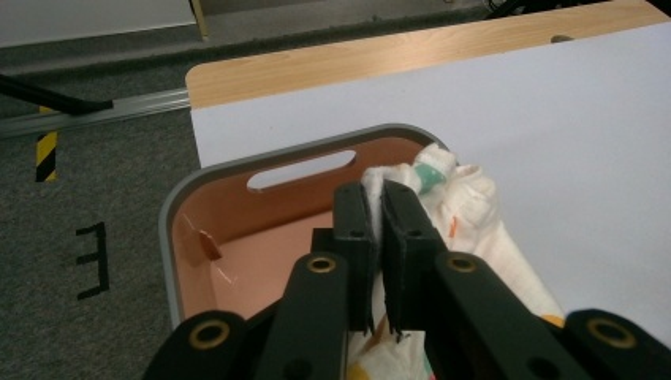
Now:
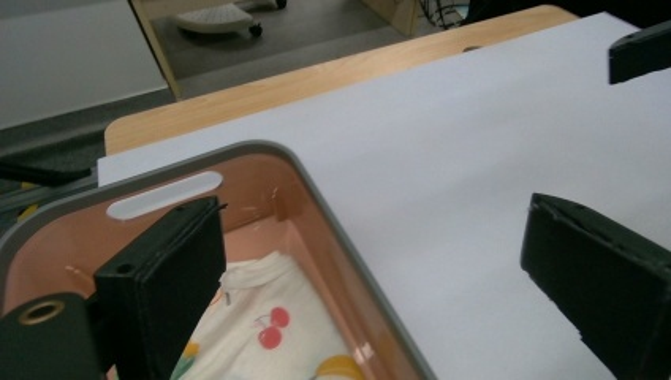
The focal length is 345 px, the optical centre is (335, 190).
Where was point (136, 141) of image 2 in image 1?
[221, 93]
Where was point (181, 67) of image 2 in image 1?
[208, 2]
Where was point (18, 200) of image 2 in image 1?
[36, 124]
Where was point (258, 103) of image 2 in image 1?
[345, 68]
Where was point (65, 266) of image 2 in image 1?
[200, 230]
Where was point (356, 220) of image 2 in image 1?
hidden
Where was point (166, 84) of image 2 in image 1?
[194, 20]
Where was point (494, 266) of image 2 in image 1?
[595, 274]
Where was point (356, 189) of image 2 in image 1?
hidden
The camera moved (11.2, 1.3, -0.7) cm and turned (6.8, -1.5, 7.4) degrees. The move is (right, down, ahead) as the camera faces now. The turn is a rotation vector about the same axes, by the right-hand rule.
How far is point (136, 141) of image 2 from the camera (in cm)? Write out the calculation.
Same point in image 1: (221, 93)
Lens distortion: small
Without the rotation = (221, 93) rotated by (-6.8, 1.5, -7.4) degrees = (225, 151)
Shift in x = 225 - 136 = 89 px
Pixels from centre = 225 - 335 = -110 px
Depth = (focal length * move right - pixels from centre * move ahead) / shift = (345 * 11.2 - (-110) * (-0.7)) / 89 = (3864 - 77) / 89 = 3787 / 89 = 42.6 cm
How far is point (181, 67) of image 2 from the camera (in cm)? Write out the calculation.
Same point in image 1: (208, 2)
Lens distortion: small
Without the rotation = (208, 2) rotated by (-6.8, 1.5, -7.4) degrees = (205, 69)
Shift in x = 205 - 181 = 24 px
Pixels from centre = 205 - 335 = -130 px
Depth = (focal length * move right - pixels from centre * move ahead) / shift = (345 * 11.2 - (-130) * (-0.7)) / 24 = (3864 - 91) / 24 = 3773 / 24 = 157.2 cm
